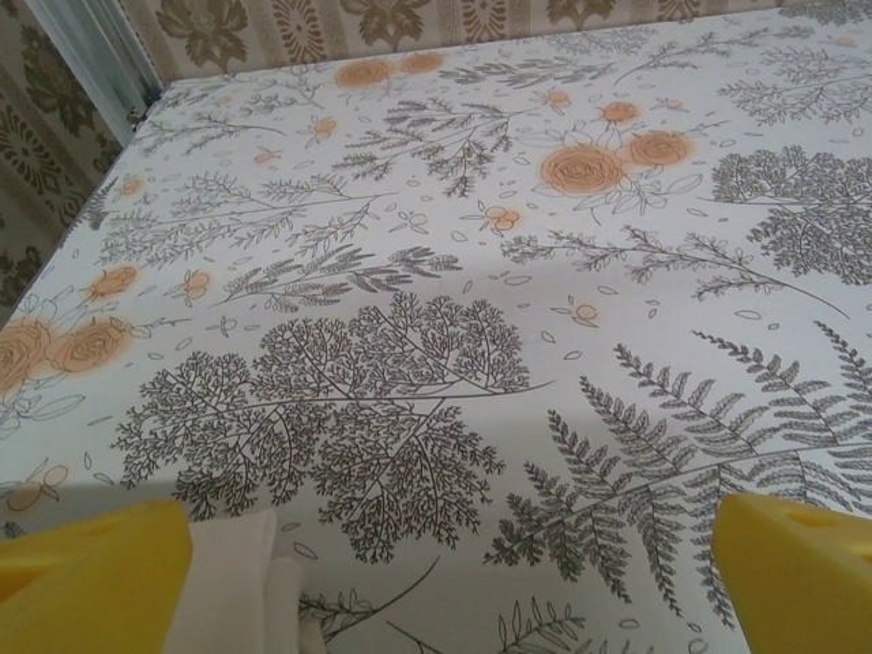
Input: How much more forward travel do the fingers need to be level with the fabric @ x=480, y=309?
[a] 12.7 centimeters [b] 5.7 centimeters [c] 8.6 centimeters
Output: [a]
Input: Is the fabric @ x=480, y=309 within 4.6 centimeters of the gripper's line of approach?
[a] No [b] Yes
Output: [b]
